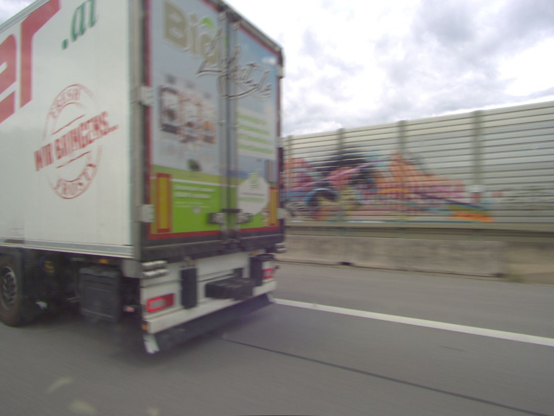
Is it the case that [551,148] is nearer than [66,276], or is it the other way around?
[66,276]

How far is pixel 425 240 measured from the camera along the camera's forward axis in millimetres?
10029

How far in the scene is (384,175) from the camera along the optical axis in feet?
35.3

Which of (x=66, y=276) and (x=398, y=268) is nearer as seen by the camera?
(x=66, y=276)

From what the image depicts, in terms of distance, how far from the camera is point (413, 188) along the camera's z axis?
1028 centimetres

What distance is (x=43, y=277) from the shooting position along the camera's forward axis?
4.27m

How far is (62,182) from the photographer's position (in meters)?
3.76

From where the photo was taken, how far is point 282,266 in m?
3.80

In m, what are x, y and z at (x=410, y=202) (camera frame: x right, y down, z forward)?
(4.04, -0.15, 10.30)

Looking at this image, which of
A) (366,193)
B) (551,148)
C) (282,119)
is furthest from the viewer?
(366,193)

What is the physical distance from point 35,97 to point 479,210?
10.0m

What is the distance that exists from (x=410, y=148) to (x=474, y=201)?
7.54 feet

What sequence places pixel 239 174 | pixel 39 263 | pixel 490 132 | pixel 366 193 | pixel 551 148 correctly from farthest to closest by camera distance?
pixel 366 193 > pixel 490 132 > pixel 551 148 > pixel 39 263 > pixel 239 174

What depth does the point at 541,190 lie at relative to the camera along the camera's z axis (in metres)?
8.69

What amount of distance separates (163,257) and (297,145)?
189cm

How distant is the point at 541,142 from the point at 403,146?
3369 millimetres

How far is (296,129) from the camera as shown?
3920mm

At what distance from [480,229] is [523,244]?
1023 mm

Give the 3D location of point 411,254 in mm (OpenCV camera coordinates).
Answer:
(3559, 1177, 8959)

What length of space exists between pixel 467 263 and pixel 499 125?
3837mm

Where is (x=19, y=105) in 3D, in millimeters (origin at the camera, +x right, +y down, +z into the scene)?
(-3229, -1228, 4278)

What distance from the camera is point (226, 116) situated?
9.55ft

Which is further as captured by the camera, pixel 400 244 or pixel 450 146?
pixel 450 146
